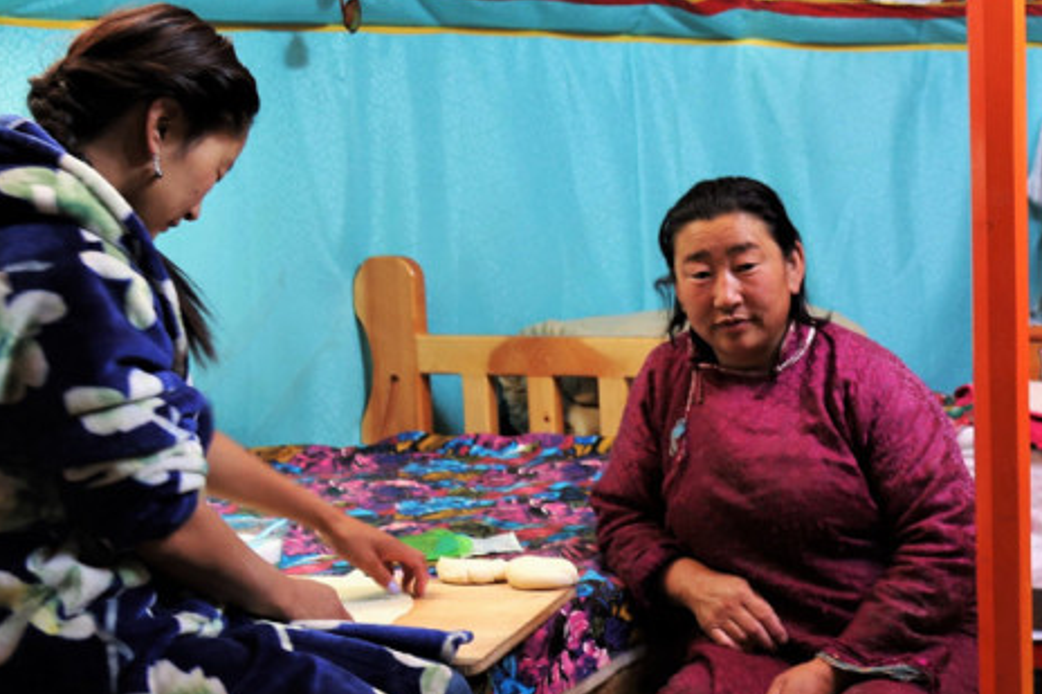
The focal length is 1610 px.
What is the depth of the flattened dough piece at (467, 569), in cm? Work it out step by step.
Edges: (434, 570), (506, 570)
True span ≈ 10.0 cm
Apparent span = 506 - 434 = 72 px
Depth = focal length * true span / apparent span = 1610 * 10.0 / 72 = 223.6 cm
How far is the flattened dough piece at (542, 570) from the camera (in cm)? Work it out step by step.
Edges: (505, 572), (579, 575)
True span ≈ 10.3 cm
Apparent span = sqrt((579 - 505)^2 + (575 - 572)^2) = 74 px
Depth = focal length * true span / apparent span = 1610 * 10.3 / 74 = 224.1 cm
